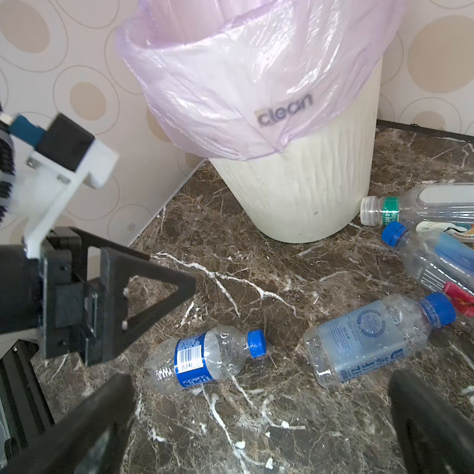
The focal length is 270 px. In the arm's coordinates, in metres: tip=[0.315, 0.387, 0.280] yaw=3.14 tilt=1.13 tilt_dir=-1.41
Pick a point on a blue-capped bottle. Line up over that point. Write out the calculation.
Blue-capped bottle: pixel (210, 356)
Going straight down, the gripper lands at: (335, 421)
Gap right in the image ≈ -0.134 m
Gap up in the image ≈ 0.064 m
Image right, in the arm's axes = (cos(yaw), sin(yaw)) = (cos(3.14), sin(3.14)) = (-1.000, 0.002)
Image up, in the arm's axes = (-sin(yaw), cos(yaw)) = (-0.002, -1.000)
Move = gap right × image right + gap up × image up = -0.134 × (-1.000, 0.002) + 0.064 × (-0.002, -1.000) = (0.134, -0.064) m
Target = tip + move = (0.315, 0.387) + (0.134, -0.064) = (0.449, 0.323) m
Length of the move = √(0.134² + (-0.064)²) = 0.148 m
Lined up before the move (within 0.02 m)? 0.148 ≥ 0.02, so no
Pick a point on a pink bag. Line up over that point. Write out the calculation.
Pink bag: pixel (250, 71)
Going straight down, the gripper lands at: (335, 421)
Gap right in the image ≈ 0.000 m
Gap up in the image ≈ 0.187 m
Image right, in the arm's axes = (cos(yaw), sin(yaw)) = (cos(3.14), sin(3.14)) = (-1.000, 0.002)
Image up, in the arm's axes = (-sin(yaw), cos(yaw)) = (-0.002, -1.000)
Move = gap right × image right + gap up × image up = 0.000 × (-1.000, 0.002) + 0.187 × (-0.002, -1.000) = (0.000, -0.187) m
Target = tip + move = (0.315, 0.387) + (0.000, -0.187) = (0.315, 0.200) m
Length of the move = √(0.000² + (-0.187)²) = 0.187 m
Lined up before the move (within 0.02 m)? 0.187 ≥ 0.02, so no
